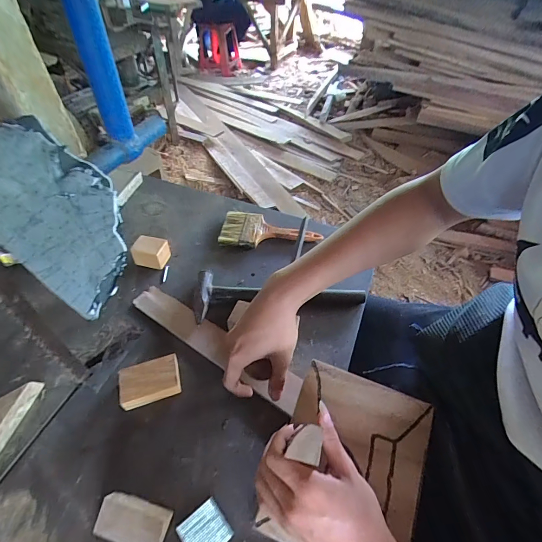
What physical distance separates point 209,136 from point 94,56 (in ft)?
7.351

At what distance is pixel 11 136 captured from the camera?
0.297 m

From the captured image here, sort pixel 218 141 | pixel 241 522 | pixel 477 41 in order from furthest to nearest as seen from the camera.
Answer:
pixel 218 141, pixel 477 41, pixel 241 522

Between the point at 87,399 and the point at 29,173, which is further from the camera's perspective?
the point at 87,399

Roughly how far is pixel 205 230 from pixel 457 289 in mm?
1377

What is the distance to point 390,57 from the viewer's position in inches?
79.24

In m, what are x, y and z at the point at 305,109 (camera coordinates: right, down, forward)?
(0.275, -1.281, 2.671)

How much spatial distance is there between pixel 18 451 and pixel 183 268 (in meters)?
0.326

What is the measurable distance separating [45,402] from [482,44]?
8.138 ft

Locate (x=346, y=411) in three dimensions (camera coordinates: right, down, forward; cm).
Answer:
(8.5, 15.8, 37.9)

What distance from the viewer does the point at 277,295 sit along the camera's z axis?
38.2 cm

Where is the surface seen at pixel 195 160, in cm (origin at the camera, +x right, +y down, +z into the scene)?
(-50.0, -72.6, 221.5)

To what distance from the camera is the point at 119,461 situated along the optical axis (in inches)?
15.05

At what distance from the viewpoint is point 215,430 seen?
1.340 ft

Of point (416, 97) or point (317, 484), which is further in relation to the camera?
point (416, 97)

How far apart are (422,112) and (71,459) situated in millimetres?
2326

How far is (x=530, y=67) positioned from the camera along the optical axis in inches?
71.82

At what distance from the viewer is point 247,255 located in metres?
0.600

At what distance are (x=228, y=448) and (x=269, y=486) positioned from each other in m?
0.092

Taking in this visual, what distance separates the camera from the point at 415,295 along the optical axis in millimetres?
1534

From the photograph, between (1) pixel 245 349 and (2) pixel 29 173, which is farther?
(1) pixel 245 349

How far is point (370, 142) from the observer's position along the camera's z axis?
2.325m

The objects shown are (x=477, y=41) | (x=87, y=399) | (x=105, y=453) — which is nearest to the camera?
(x=105, y=453)
